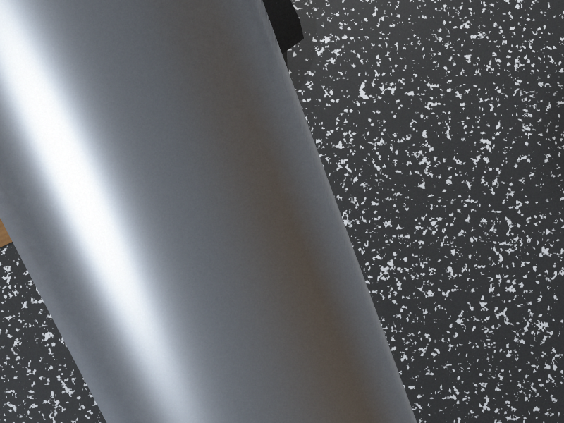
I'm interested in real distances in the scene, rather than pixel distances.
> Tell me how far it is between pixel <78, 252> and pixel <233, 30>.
6.1 cm.
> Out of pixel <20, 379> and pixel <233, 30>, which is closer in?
Pixel <233, 30>.
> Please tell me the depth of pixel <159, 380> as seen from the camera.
18.9 cm.
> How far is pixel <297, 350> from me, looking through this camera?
19.3 cm.
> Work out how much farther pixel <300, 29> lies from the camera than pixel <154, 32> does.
29.6 cm.
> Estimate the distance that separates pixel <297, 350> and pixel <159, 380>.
3.4 cm.
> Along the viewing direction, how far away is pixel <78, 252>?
18.0 cm.
